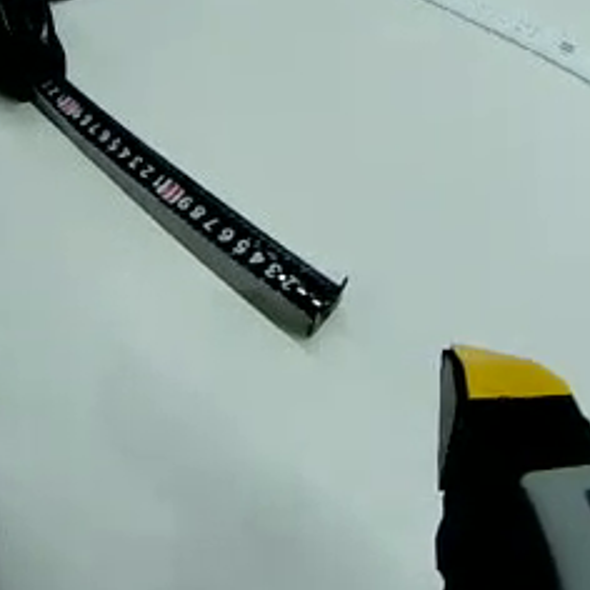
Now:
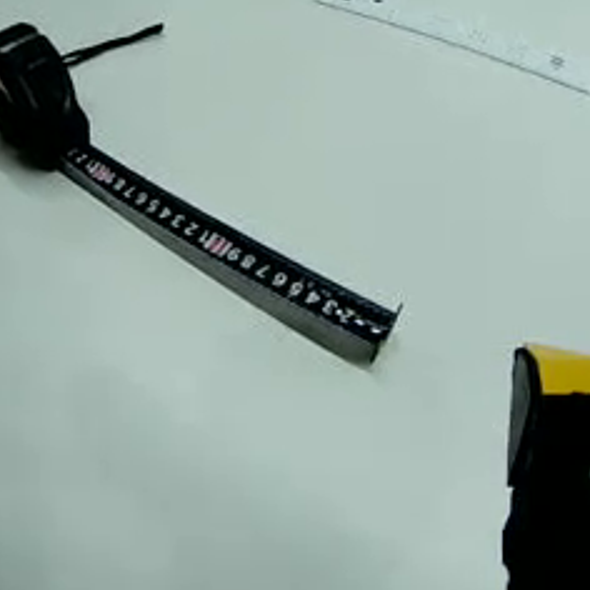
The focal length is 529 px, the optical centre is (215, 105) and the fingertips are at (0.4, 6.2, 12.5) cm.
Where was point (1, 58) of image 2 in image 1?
out of view
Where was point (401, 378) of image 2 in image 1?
[342, 355]
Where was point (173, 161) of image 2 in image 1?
[149, 102]
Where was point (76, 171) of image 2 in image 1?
[46, 103]
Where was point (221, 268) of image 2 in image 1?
[169, 216]
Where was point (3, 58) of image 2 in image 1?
out of view
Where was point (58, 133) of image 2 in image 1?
[34, 64]
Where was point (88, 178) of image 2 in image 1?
[57, 112]
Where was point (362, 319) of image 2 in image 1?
[304, 288]
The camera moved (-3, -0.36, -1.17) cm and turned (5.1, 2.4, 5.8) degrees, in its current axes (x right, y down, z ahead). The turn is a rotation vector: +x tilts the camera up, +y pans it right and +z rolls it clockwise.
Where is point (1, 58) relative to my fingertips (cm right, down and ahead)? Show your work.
Same point in image 1: out of view, so can't triangulate
Depth by eye ≈ 32.5 cm
Right of the camera ≈ -14.0 cm
Down from the camera ≈ -3.0 cm
Offset = (right, down, depth) - fingertips = (-14.0, -3.0, 32.5) - (0.4, 6.2, 12.5) = (-14.4, -9.2, 20.0) cm
Between the fingers? no
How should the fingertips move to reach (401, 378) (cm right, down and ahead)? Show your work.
Same point in image 1: (342, 355)
Lens distortion: too large to triangulate
Depth by eye ≈ 21.5 cm
Right of the camera ≈ 8.8 cm
Down from the camera ≈ 12.9 cm
Offset = (right, down, depth) - fingertips = (8.8, 12.9, 21.5) - (0.4, 6.2, 12.5) = (8.4, 6.7, 9.0) cm
Between the fingers? no
